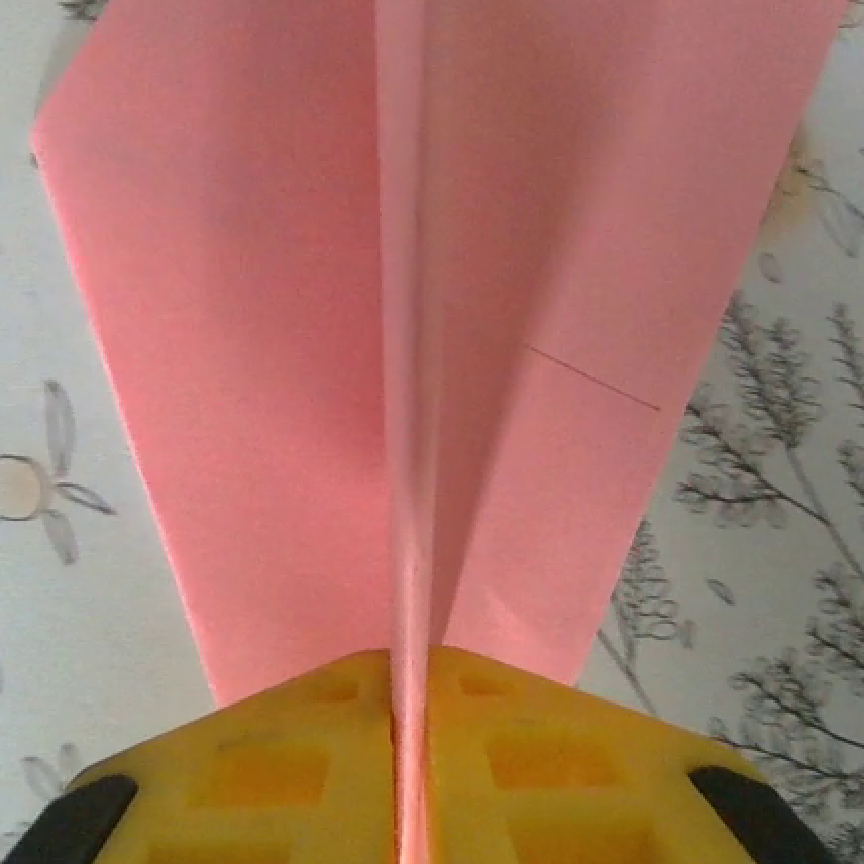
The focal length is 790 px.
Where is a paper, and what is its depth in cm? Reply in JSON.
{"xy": [408, 225], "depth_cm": 11.2}
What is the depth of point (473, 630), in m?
0.106
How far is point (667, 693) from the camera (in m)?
0.111
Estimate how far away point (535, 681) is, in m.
0.080
